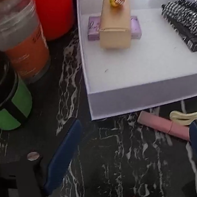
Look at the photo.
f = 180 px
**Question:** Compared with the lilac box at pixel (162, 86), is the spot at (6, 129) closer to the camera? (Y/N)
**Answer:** N

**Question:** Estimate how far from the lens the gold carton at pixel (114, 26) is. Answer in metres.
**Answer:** 0.215

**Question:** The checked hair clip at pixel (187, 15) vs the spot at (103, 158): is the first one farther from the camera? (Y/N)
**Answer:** Y

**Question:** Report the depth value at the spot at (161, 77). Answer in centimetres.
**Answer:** 23.6

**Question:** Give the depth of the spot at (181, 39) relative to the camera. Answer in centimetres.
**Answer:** 27.2

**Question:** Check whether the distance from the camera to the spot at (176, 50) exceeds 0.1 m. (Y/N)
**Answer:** Y

